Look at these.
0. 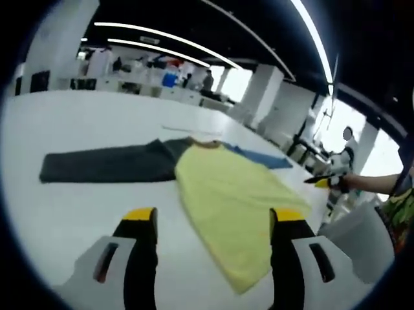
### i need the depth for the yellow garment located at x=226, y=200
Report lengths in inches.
approx. 10.5 inches

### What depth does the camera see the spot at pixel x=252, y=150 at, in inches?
approx. 25.0 inches

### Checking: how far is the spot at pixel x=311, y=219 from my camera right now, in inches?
approx. 11.3 inches

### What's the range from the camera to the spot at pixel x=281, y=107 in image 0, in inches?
approx. 172.2 inches

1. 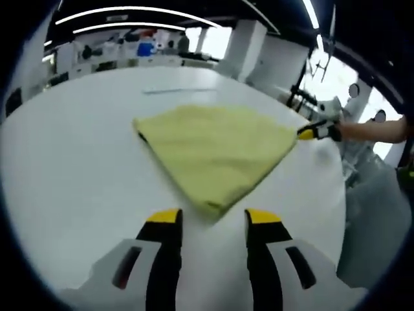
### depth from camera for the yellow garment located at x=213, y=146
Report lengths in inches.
approx. 8.5 inches

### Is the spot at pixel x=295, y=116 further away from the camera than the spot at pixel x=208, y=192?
yes

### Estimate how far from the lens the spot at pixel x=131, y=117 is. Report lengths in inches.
approx. 8.9 inches

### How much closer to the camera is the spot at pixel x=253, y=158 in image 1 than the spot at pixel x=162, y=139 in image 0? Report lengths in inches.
7.3 inches

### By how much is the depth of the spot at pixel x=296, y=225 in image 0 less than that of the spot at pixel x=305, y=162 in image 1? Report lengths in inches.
7.6 inches

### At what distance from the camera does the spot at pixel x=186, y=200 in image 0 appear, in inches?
approx. 9.1 inches

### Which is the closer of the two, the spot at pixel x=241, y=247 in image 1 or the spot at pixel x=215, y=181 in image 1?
the spot at pixel x=241, y=247 in image 1

